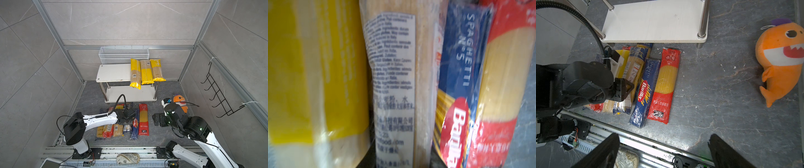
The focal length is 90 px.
The fingertips would draw level with the red-ended pack at (x=666, y=84) after a forward move of 27.3 cm.
The side-to-side move that centers the gripper on the blue Barilla pack at (x=646, y=90) is 6.8 cm left.
The approach-axis offset between the TCP and the white label at (x=636, y=68) is 31.1 cm.
The approach depth from the fingertips to the blue Barilla pack at (x=646, y=90) is about 26.5 cm.
